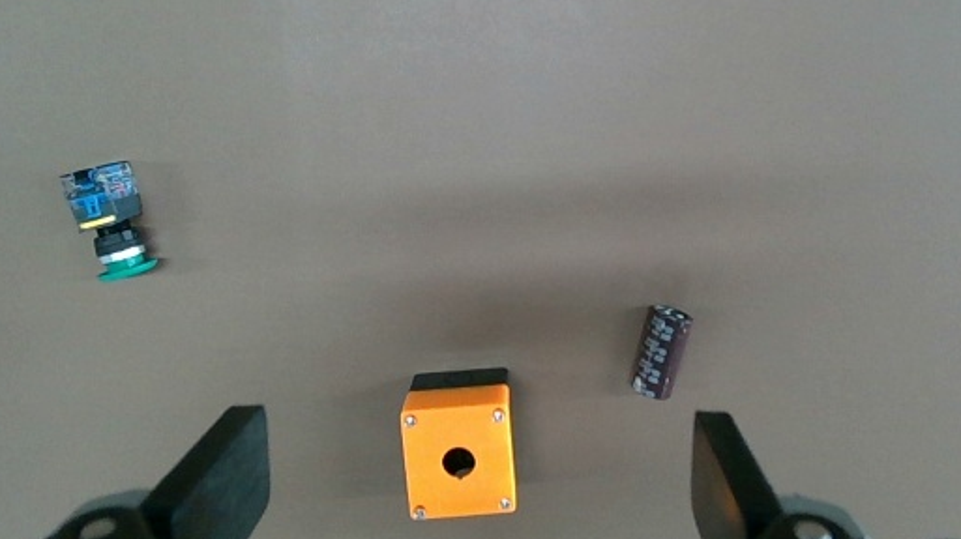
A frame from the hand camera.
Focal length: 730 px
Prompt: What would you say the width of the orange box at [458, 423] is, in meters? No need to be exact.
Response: approx. 0.07 m

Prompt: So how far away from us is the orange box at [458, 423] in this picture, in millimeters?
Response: approx. 484 mm

